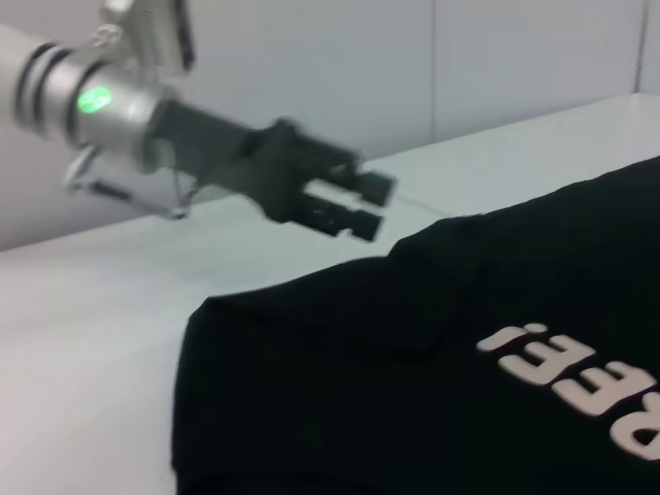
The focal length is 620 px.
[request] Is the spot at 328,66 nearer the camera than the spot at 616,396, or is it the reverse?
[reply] The spot at 616,396 is closest.
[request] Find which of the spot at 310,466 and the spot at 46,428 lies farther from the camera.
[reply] The spot at 46,428 is deeper.
